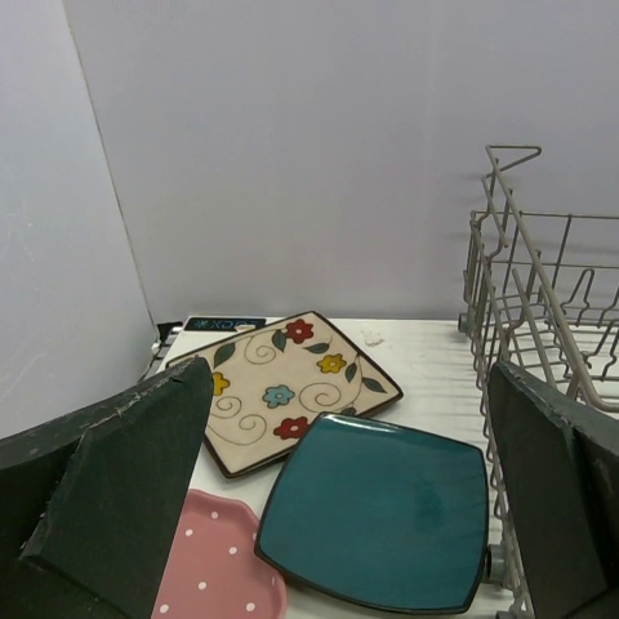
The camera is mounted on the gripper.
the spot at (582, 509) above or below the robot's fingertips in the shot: below
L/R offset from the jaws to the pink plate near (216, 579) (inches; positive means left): 4.4
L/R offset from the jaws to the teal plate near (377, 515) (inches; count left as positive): -0.6
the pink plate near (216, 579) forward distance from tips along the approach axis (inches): 0.2
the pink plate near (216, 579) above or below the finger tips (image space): below
